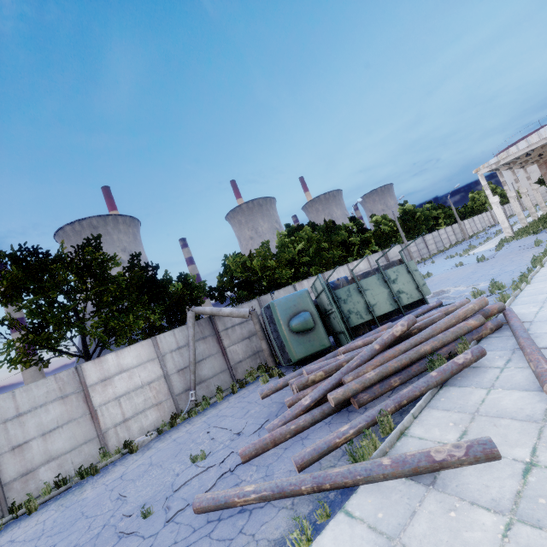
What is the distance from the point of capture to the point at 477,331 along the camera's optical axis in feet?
27.2

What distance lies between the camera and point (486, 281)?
1518cm

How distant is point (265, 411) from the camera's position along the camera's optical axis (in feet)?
30.3

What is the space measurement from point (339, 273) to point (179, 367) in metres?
12.7

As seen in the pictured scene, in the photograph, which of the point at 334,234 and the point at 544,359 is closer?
the point at 544,359

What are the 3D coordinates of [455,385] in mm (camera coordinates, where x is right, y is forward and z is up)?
(4324, 6480, -2663)

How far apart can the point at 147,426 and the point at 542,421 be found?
1266cm

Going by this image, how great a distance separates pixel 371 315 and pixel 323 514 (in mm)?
10581

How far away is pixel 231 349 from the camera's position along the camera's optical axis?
14.2 m

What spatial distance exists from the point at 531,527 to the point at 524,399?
2774mm

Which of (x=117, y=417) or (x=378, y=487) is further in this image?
(x=117, y=417)

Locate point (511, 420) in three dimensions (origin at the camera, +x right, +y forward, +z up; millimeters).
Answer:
(4175, 4797, -2586)

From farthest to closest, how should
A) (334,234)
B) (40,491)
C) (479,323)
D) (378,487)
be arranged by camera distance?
(334,234)
(40,491)
(479,323)
(378,487)

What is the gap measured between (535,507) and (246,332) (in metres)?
12.5

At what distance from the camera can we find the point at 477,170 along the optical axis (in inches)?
1145

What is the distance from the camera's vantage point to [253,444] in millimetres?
6711

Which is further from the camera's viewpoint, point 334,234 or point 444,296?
point 334,234

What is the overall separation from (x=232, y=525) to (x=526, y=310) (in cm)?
1073

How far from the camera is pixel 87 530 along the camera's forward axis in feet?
21.0

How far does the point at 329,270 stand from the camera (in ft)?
66.5

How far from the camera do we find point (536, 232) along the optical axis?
25.3 meters

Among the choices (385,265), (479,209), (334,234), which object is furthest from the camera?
(479,209)

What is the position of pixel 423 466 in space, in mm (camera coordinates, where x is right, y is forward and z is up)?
(2365, 4312, -3039)
